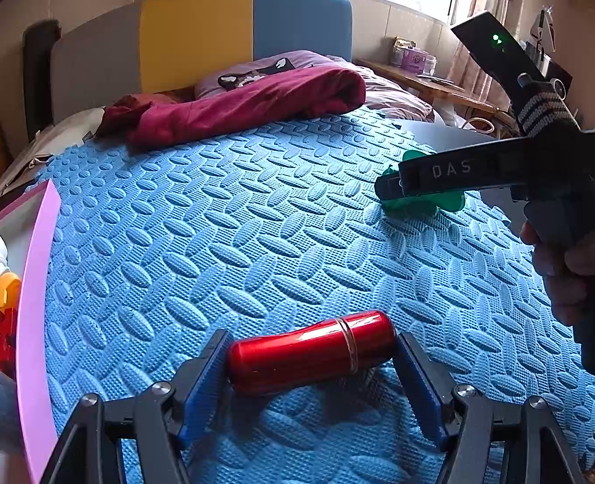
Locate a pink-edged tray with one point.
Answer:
(37, 290)

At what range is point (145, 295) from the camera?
13.8cm

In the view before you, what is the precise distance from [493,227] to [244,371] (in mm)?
249

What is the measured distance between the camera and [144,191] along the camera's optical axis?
209mm

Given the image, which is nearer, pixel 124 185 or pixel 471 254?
pixel 471 254

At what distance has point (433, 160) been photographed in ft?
0.378

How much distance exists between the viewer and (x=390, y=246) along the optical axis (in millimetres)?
178

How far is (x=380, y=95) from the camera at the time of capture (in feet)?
1.730

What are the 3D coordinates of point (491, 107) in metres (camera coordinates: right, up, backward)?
(0.866, 0.639, -0.878)

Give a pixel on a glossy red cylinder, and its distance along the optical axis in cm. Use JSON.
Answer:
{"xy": [311, 353], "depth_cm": 10.1}

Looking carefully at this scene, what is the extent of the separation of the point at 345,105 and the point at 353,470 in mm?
391

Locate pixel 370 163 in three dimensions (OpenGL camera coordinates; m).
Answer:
(0.073, 0.081, -0.262)

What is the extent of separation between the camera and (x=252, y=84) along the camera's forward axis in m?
0.327

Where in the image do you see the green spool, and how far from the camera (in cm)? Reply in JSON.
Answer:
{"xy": [420, 204], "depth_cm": 22.0}

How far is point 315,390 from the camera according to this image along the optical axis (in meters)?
0.108

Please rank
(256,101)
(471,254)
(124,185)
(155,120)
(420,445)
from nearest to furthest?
(420,445) < (471,254) < (124,185) < (155,120) < (256,101)

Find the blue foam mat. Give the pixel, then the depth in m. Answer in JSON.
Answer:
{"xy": [236, 237], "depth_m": 0.174}

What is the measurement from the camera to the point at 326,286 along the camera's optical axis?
15.1 centimetres

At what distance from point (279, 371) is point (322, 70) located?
35.5 centimetres

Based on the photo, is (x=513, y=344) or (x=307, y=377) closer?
(x=307, y=377)

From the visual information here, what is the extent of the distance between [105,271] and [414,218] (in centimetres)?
23.4
